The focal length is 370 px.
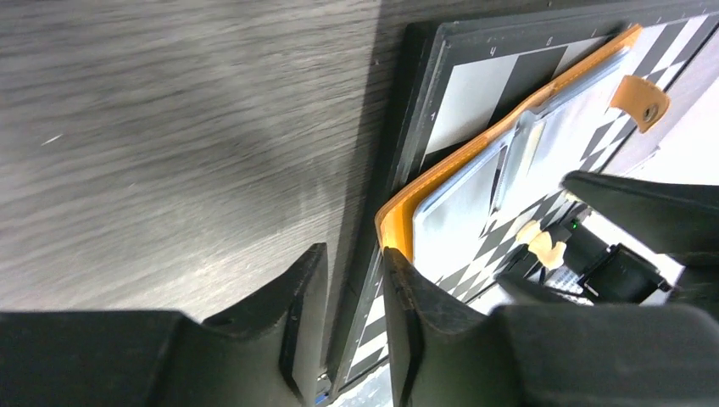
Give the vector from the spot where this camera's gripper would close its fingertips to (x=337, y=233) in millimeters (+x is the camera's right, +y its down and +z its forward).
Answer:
(-8, -4, 34)

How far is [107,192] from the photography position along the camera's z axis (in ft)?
0.32

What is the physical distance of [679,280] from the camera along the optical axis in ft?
0.62

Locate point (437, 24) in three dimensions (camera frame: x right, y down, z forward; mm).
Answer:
(22, -50, 101)

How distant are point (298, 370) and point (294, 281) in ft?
0.09

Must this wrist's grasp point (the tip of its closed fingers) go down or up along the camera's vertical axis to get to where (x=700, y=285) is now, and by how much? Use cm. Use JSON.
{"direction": "down", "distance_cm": 2.1}

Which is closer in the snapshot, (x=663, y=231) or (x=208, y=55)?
(x=208, y=55)

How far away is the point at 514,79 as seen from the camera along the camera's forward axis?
14.4 centimetres

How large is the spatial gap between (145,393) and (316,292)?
7.8cm

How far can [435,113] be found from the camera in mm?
128

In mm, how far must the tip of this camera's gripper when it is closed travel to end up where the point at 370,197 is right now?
31

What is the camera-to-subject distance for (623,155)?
0.50 m

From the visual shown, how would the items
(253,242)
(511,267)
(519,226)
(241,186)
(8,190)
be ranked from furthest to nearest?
(511,267) > (519,226) > (253,242) > (241,186) > (8,190)

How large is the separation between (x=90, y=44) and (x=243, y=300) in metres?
0.06

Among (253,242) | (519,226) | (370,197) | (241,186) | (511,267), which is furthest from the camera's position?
(511,267)

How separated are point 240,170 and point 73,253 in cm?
5.2

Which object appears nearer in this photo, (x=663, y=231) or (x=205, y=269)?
(x=205, y=269)

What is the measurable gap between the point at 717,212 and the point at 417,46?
146mm

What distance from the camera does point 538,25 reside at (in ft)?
0.43

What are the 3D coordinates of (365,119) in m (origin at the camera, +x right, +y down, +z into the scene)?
(0.002, -0.032, 0.140)

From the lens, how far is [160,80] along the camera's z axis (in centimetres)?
8.7

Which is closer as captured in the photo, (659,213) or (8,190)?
(8,190)

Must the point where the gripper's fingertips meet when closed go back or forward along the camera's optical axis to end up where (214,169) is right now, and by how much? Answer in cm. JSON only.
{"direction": "back", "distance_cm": 3.6}

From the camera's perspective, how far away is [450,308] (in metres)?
0.08

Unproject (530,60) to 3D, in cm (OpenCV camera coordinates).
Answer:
(6.7, -5.6, 14.2)

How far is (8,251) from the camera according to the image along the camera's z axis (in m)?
0.09
